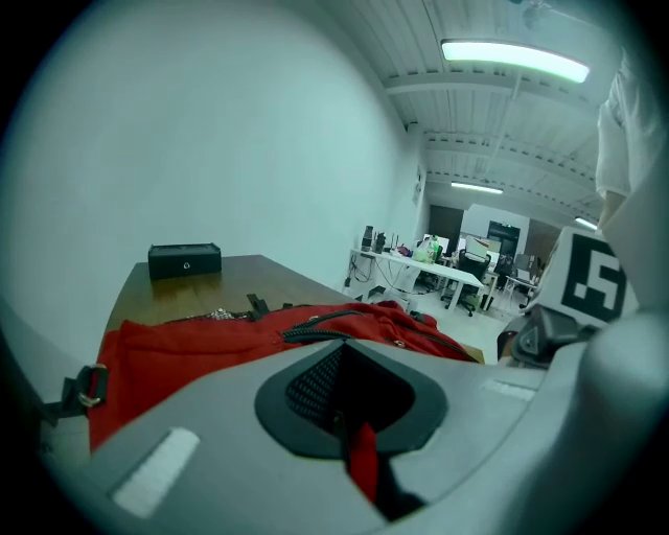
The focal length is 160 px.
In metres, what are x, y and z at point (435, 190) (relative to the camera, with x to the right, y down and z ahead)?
(2.959, -2.262, 4.023)

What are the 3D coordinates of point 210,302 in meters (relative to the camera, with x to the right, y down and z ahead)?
(-0.303, 0.088, 0.316)

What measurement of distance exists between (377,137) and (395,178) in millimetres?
734

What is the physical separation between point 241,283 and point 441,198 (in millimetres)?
5780

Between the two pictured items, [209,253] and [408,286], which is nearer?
[209,253]

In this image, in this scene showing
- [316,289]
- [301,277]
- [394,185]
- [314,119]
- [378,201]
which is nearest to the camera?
[316,289]

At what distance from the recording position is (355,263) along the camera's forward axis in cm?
163.7

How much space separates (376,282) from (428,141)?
2807 mm

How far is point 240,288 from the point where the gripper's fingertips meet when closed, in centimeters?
41.8

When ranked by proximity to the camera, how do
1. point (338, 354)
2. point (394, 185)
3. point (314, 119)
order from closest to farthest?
1. point (338, 354)
2. point (314, 119)
3. point (394, 185)

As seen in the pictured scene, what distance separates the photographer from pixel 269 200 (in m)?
0.754

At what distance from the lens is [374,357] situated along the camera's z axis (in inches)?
3.26

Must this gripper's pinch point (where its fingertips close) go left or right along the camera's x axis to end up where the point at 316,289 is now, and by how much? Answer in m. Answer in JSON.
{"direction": "left", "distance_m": 0.075}

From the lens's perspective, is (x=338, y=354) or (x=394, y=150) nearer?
(x=338, y=354)

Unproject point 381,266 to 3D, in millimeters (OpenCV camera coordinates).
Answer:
(634, 15, 2203)

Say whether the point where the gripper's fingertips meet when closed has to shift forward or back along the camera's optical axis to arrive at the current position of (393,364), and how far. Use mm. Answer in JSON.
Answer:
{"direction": "back", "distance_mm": 36}

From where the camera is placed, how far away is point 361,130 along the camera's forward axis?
112.9cm

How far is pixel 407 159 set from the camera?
2.008 m

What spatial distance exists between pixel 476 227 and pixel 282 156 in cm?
628.6

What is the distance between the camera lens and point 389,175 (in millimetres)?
1787

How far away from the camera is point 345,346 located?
0.100 meters

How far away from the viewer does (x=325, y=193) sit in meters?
1.059

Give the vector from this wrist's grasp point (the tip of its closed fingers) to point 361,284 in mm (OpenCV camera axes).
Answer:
(279, 167, 1709)

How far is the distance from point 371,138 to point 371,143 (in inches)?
2.10

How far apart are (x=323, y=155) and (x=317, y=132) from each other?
156 mm

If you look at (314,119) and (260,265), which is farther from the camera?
(314,119)

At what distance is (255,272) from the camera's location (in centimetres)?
55.3
